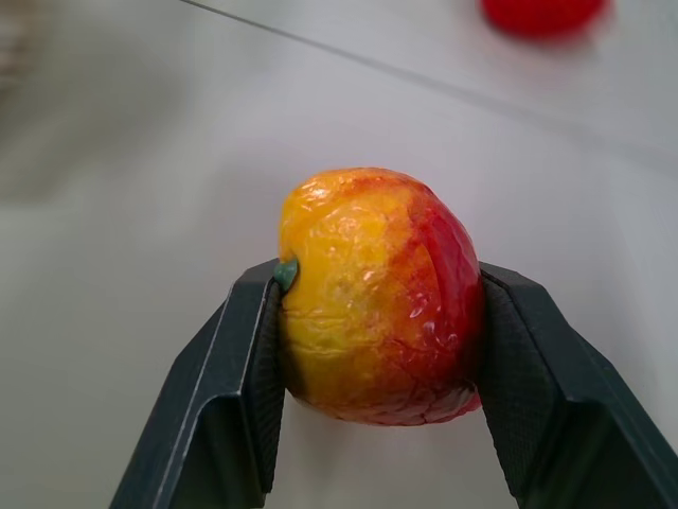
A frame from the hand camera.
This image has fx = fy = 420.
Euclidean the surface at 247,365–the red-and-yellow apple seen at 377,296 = 24 mm
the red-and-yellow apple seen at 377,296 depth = 71 mm
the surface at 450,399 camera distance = 77 mm
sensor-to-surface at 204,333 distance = 68 mm
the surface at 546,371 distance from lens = 60 mm
